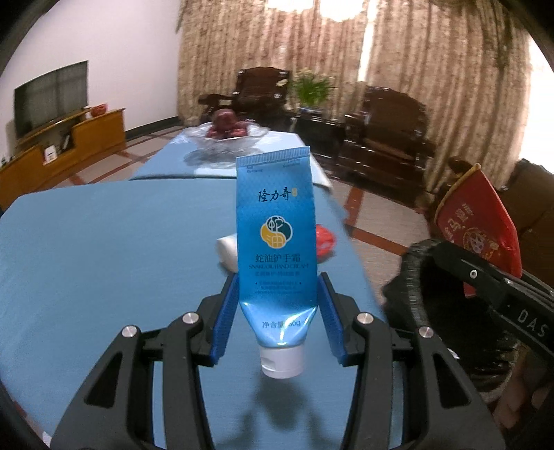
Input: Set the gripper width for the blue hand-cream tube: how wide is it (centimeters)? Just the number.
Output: 4.4
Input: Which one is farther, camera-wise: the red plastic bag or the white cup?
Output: red plastic bag
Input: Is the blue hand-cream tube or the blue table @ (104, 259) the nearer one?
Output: blue hand-cream tube
